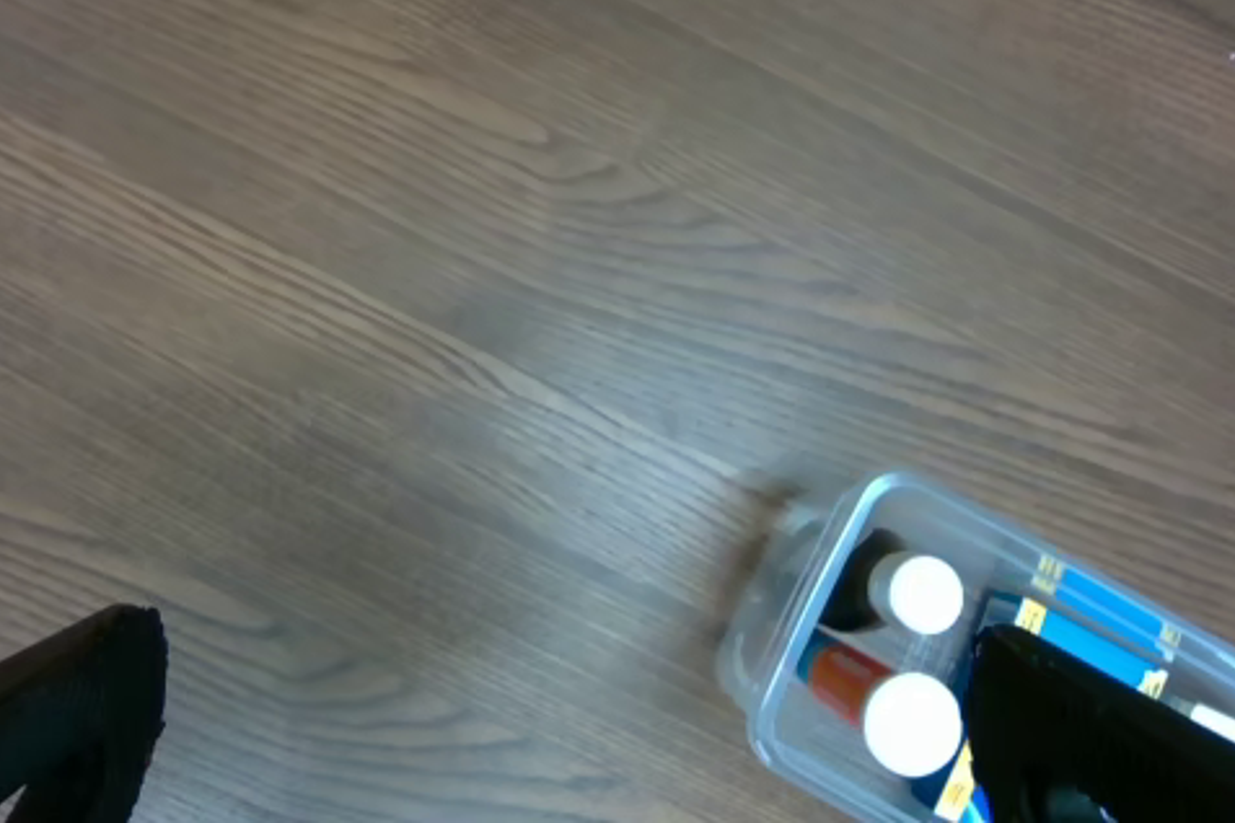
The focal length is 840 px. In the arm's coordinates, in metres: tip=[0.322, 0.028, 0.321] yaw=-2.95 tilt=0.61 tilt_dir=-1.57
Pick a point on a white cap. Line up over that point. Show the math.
White cap: at (912, 718)
Going straight down, the gripper lands at: (474, 517)
Gap right in the picture ~ 0.149 m
Gap up in the picture ~ -0.062 m
Picture right, in the arm's axes = (cos(yaw), sin(yaw)) = (cos(-2.95), sin(-2.95)) = (-0.982, -0.190)
Picture up, in the arm's axes = (-sin(yaw), cos(yaw)) = (0.190, -0.982)
Move = gap right * picture right + gap up * picture up = 0.149 * (-0.982, -0.190) + (-0.062) * (0.190, -0.982) = (-0.158, 0.033) m
New position = tip + move = (0.322, 0.028) + (-0.158, 0.033) = (0.164, 0.061) m
Length of the move = sqrt((-0.158)**2 + 0.033**2) = 0.161 m
Lined up to begin with (within 0.02 m)? 0.161 >= 0.02, so no
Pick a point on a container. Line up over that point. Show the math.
Container: at (1137, 627)
Going straight down, the gripper lands at: (474, 517)
Gap right in the picture ~ 0.282 m
Gap up in the picture ~ -0.043 m
Picture right, in the arm's axes = (cos(yaw), sin(yaw)) = (cos(-2.95), sin(-2.95)) = (-0.982, -0.190)
Picture up, in the arm's axes = (-sin(yaw), cos(yaw)) = (0.190, -0.982)
Move = gap right * picture right + gap up * picture up = 0.282 * (-0.982, -0.190) + (-0.043) * (0.190, -0.982) = (-0.285, -0.011) m
New position = tip + move = (0.322, 0.028) + (-0.285, -0.011) = (0.037, 0.017) m
Length of the move = sqrt((-0.285)**2 + (-0.011)**2) = 0.285 m
Lined up to begin with (within 0.02 m)? 0.285 >= 0.02, so no
